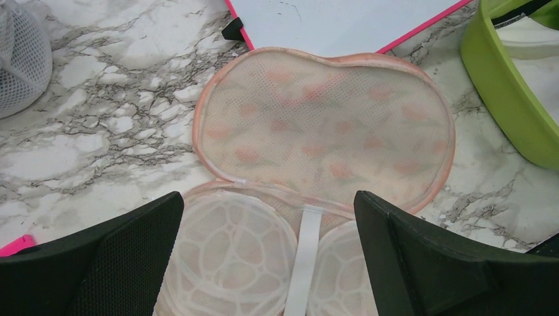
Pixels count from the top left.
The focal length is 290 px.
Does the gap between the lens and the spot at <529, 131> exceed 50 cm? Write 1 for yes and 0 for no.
0

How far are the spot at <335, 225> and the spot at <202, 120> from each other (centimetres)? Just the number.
20.3

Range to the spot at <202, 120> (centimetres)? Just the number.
34.8

